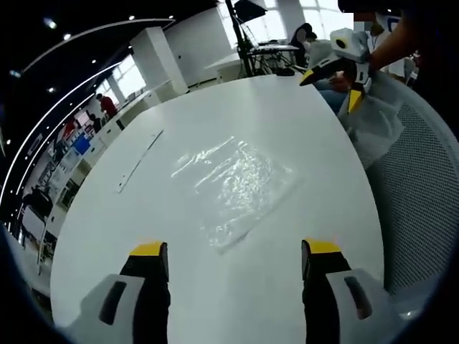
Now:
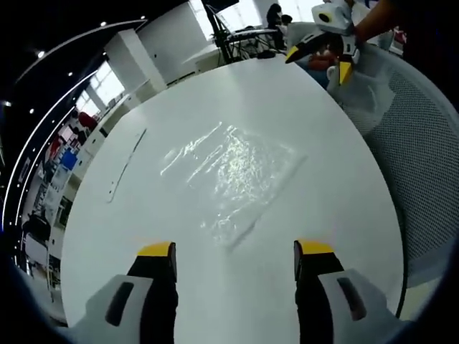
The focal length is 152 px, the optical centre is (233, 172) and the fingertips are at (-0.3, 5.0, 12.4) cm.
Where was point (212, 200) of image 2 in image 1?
[214, 207]
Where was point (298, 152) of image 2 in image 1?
[298, 173]
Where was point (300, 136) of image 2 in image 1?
[302, 159]
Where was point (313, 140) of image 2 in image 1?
[314, 164]
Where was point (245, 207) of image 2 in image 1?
[242, 217]
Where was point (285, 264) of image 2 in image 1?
[274, 270]
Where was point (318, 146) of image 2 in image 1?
[318, 170]
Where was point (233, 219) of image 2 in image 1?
[230, 227]
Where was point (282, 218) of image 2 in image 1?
[272, 232]
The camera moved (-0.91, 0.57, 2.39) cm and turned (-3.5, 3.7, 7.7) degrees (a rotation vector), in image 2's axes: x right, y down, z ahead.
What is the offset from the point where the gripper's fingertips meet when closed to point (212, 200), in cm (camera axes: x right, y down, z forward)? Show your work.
Same point in image 1: (214, 207)
Lens distortion: small
With the camera's turn undone = (214, 207) rotated by (3.5, -3.7, -7.7) degrees = (209, 201)
Disparity in x = 209 − 212 = -3 px, too small to triangulate
Depth ≈ 21.8 cm
Right of the camera = (x − centre x) × depth / focal length = (212 − 233) × 21.8 / 152 = -3.0 cm
Down from the camera = (y − centre y) × depth / focal length = (200 − 172) × 21.8 / 152 = 4.0 cm
From the fingertips = (right, down, depth) − fingertips = (-3.0, 4.0, 21.8) − (-0.3, 5.0, 12.4) = (-2.7, -1.0, 9.4) cm
If I closed now, would that point be between the fingertips? no
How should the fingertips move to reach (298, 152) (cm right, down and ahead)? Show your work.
Same point in image 1: (298, 173)
Lens distortion: small
With the camera's turn undone = (298, 173) rotated by (3.5, -3.7, -7.7) degrees = (286, 156)
Disparity in x = 286 − 298 = -12 px
Pixels from centre = 286 − 233 = 53 px
Depth = (focal length × move right − pixels from centre × move ahead) / disparity = (152 × (-0.91) − 53 × 2.39) / (-12) = (-138.32 − 126.67) / (-12) = -264.99 / (-12) = 22.1 cm
Right of the camera ≈ 10.2 cm
Down from the camera ≈ -3.1 cm
From the fingertips = (right, down, depth) − fingertips = (10.2, -3.1, 22.1) − (-0.3, 5.0, 12.4) = (10.5, -8.1, 9.7) cm
If I closed now, would that point be between the fingertips? no
